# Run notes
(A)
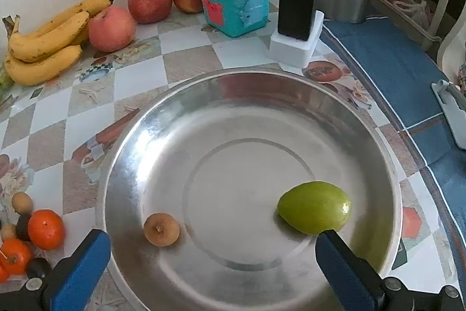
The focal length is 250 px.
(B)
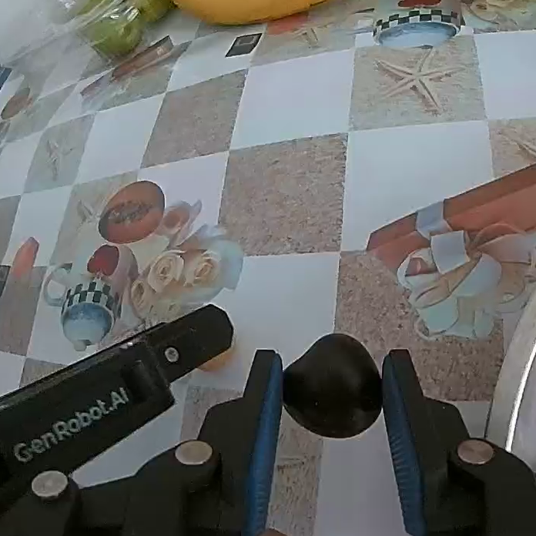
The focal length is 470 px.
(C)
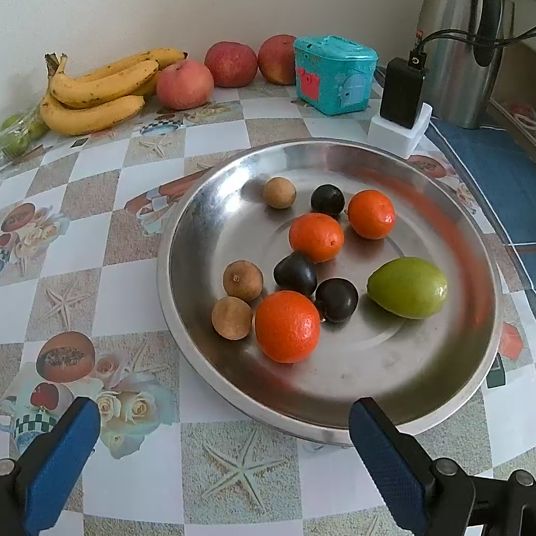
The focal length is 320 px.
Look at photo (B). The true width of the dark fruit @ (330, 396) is 2.7 centimetres.
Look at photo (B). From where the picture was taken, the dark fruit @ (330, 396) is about 11.8 centimetres away.
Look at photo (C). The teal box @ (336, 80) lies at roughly 25.7 centimetres from the camera.
